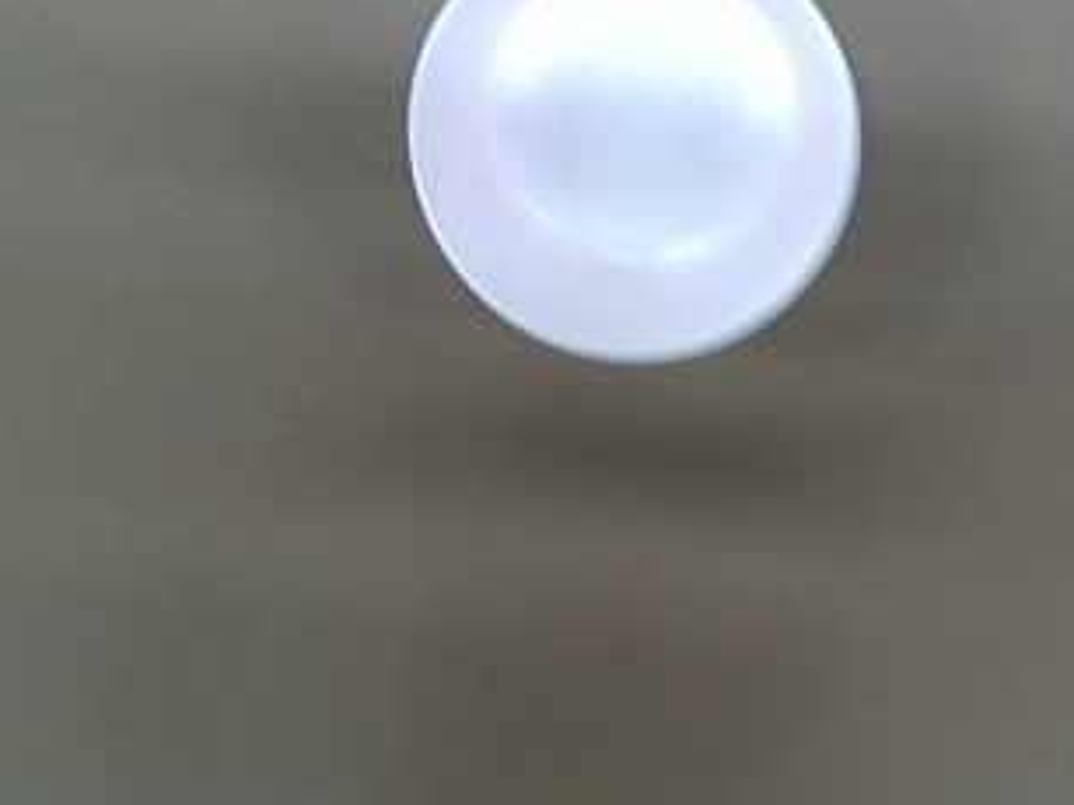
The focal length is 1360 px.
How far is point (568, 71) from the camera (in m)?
0.40
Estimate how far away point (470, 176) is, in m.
0.40
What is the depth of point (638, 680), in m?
0.47
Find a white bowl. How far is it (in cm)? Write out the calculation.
Location: (631, 99)
Edge pixels: (411, 136), (858, 136)
Span in pixels = 858 - 411 = 447 px
True span ≈ 12.7 cm
Depth = focal length · true span / span in pixels = 1360 · 12.7 / 447 = 38.6 cm
